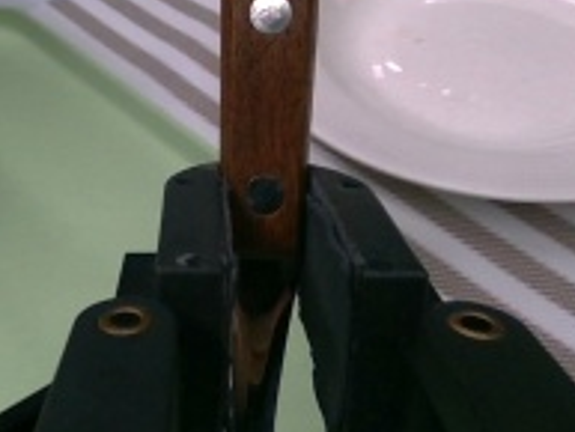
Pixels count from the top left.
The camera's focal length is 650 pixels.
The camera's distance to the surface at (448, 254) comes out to 247 mm.
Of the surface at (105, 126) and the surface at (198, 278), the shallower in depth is the surface at (198, 278).
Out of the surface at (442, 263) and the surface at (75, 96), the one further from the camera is the surface at (75, 96).
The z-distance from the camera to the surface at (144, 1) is 355 mm.
